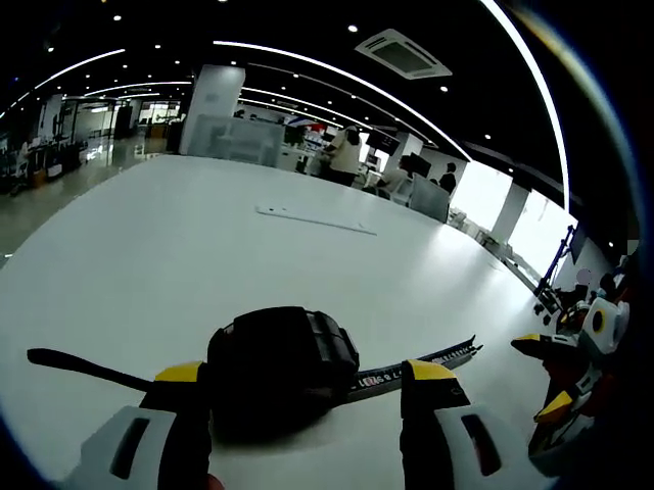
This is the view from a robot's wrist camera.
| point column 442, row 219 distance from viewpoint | 158 centimetres |
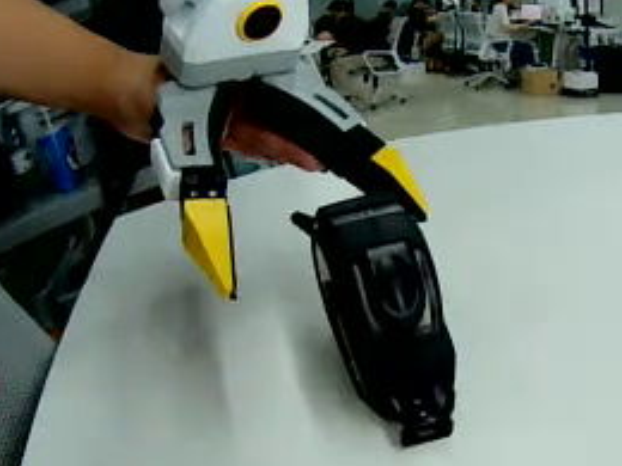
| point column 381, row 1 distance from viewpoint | 560 centimetres |
